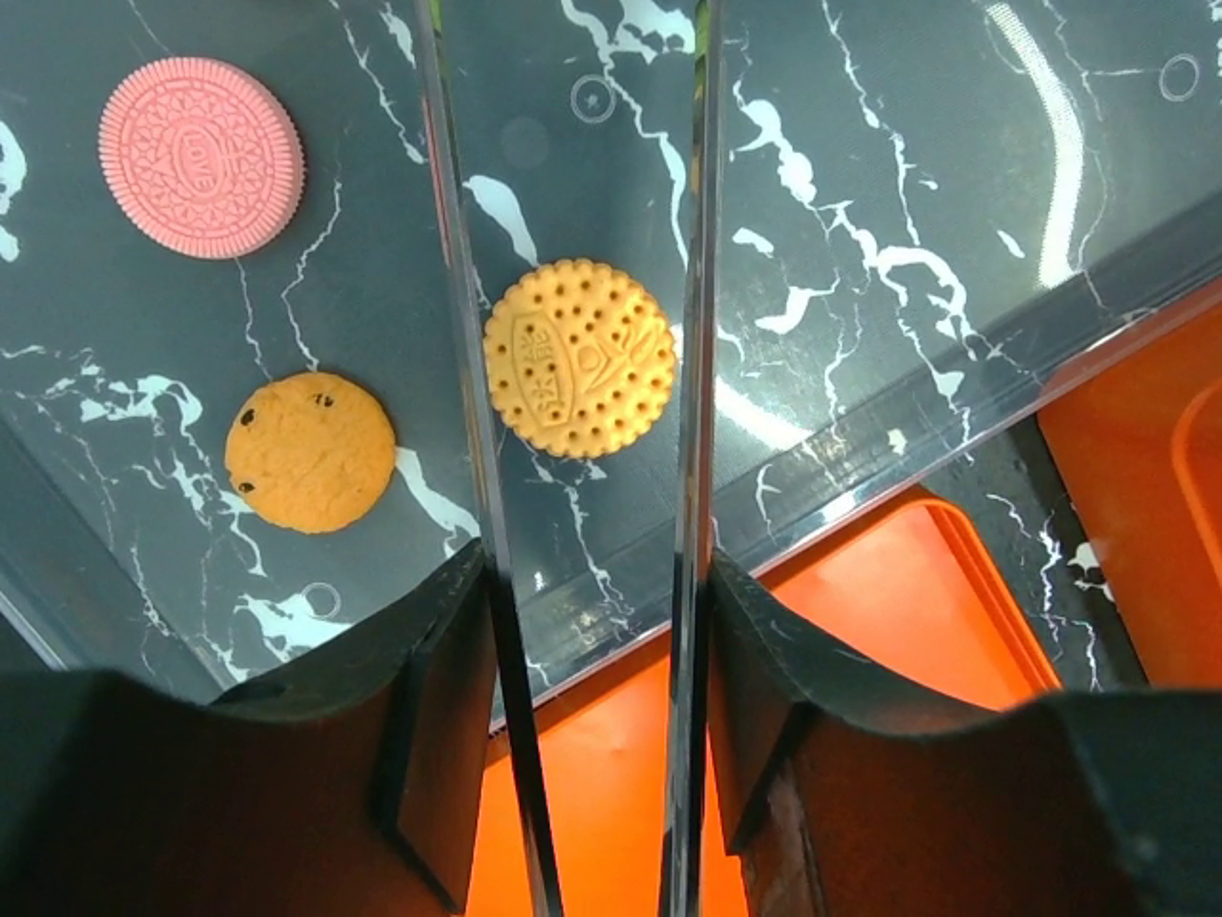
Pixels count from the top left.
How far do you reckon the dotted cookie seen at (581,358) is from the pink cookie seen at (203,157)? 10.1 centimeters
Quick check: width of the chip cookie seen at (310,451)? 4.3 centimeters
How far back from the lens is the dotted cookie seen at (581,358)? 18.1 centimeters
